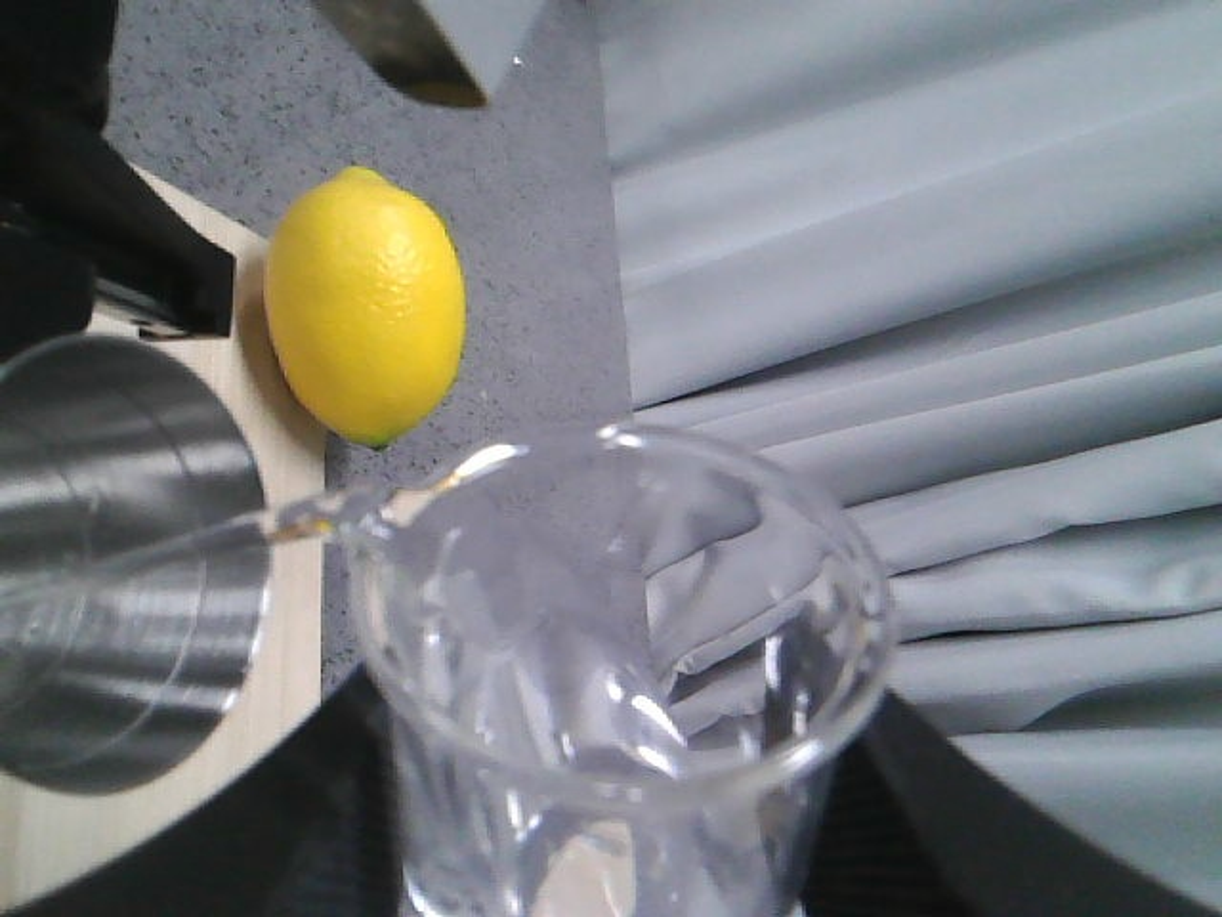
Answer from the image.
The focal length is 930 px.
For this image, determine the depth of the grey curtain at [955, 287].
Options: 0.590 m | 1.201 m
0.590 m
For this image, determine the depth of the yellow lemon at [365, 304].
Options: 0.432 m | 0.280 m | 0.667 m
0.280 m
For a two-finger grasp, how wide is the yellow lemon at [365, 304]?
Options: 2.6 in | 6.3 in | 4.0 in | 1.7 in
2.6 in
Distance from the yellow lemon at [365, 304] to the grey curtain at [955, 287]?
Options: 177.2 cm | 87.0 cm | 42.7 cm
42.7 cm
